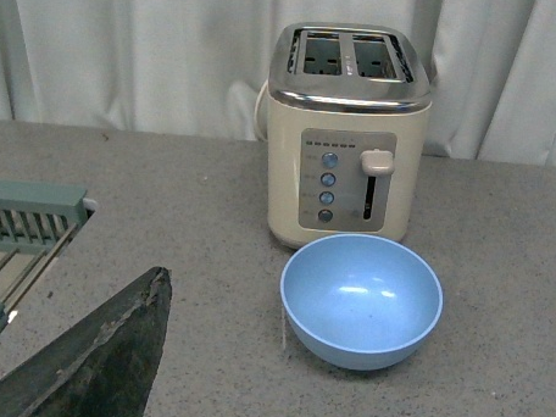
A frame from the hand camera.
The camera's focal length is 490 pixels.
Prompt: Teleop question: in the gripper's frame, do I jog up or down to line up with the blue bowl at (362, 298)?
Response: down

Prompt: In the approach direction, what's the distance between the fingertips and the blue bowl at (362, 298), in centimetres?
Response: approx. 27.3 centimetres

